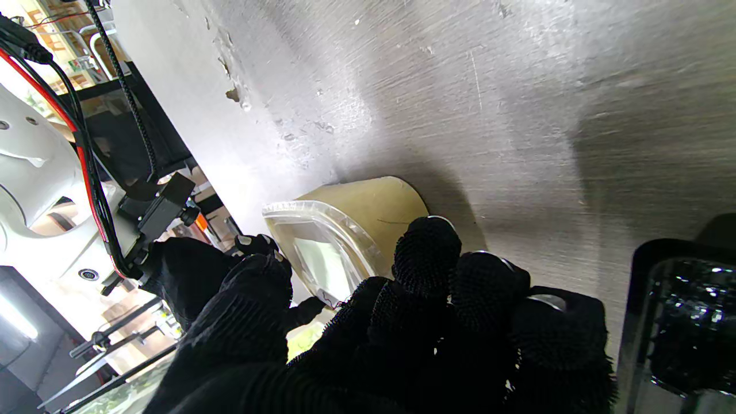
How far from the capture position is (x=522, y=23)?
103mm

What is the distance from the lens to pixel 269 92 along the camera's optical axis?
27.2 centimetres

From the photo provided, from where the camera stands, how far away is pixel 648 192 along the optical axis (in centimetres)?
10.2

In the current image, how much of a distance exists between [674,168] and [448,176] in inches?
3.45

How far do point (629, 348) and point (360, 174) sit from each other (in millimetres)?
175

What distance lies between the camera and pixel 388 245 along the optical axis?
0.553ft

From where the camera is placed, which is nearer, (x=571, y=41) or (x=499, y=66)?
(x=571, y=41)

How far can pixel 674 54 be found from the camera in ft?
0.264

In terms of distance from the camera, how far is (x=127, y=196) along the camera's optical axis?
23.0 cm

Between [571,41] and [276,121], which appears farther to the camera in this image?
[276,121]

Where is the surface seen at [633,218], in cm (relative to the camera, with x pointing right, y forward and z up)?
(9.6, 10.9, 0.0)

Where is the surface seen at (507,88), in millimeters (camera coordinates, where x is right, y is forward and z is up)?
(56, 119, 50)

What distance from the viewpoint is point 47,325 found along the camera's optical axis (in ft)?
11.169

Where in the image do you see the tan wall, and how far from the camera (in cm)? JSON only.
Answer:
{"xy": [368, 213], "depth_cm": 17.3}

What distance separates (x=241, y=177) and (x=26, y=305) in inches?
173.05

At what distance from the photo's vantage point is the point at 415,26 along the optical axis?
134 mm

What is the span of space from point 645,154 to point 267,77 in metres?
0.254

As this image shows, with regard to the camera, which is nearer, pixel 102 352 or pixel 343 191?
pixel 343 191
